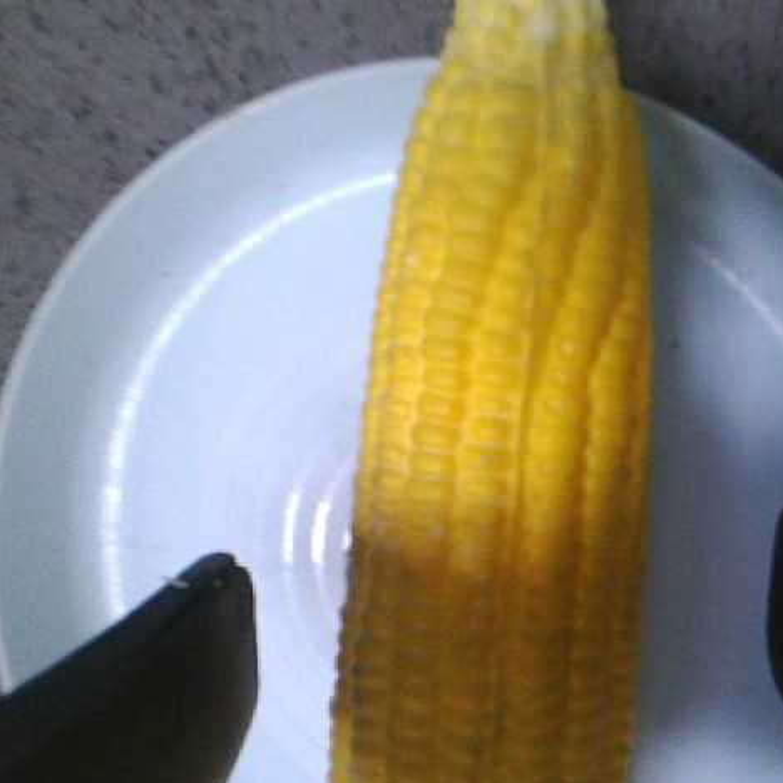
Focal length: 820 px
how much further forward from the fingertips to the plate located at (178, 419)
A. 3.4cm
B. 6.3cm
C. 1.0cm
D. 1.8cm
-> B
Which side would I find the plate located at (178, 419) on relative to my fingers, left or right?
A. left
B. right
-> A
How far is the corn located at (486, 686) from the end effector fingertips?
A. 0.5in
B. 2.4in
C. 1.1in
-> A
